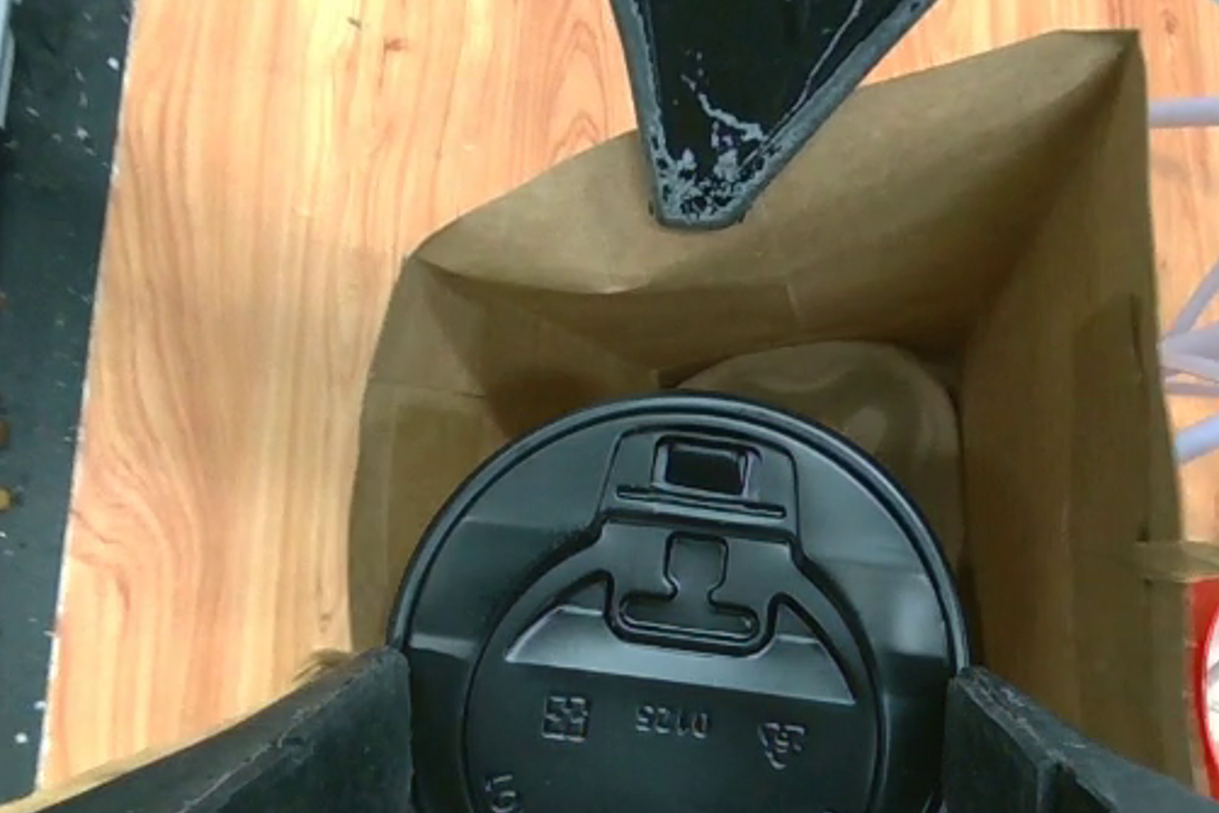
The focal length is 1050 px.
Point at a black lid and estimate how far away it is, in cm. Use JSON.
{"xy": [681, 622], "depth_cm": 14.2}
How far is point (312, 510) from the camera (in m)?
0.366
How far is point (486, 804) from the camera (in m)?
0.143
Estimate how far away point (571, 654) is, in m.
0.142
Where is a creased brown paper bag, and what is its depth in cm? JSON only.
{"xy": [945, 236], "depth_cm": 17.9}
